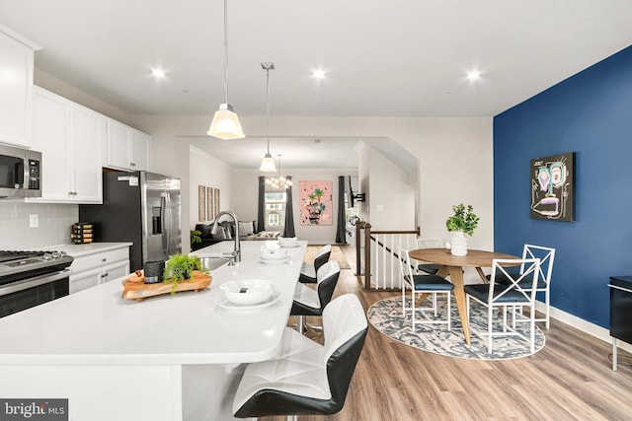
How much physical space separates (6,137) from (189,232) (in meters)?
2.86

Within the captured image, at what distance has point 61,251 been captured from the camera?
9.41 ft

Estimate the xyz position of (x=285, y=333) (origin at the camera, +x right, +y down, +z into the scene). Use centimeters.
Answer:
(-15, 63, 167)

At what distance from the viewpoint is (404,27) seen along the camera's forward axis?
8.18 feet

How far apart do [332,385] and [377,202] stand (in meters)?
5.35

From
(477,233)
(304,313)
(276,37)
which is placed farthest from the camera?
(477,233)

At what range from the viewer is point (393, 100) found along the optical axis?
416 centimetres

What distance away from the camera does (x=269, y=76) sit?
3.40 meters

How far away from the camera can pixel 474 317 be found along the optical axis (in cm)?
375

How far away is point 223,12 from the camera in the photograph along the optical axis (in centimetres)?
230

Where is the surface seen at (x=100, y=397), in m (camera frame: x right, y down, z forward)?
(-0.63, 0.55, 0.95)

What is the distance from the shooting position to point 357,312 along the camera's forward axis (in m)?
1.30

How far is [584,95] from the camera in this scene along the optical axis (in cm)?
333

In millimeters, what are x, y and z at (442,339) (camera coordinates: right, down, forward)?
(1229, 1253, 3156)

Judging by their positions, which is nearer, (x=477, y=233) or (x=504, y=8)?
(x=504, y=8)

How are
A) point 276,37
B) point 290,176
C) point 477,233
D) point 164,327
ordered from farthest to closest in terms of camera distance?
1. point 290,176
2. point 477,233
3. point 276,37
4. point 164,327

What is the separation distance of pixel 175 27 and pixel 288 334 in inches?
93.6

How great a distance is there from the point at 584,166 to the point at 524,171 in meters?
0.88

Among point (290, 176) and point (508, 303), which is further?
point (290, 176)

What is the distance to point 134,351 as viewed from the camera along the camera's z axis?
0.93 meters

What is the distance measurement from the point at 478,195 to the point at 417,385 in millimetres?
3484

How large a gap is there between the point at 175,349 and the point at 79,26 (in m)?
2.73

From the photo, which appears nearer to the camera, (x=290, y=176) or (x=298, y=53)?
(x=298, y=53)
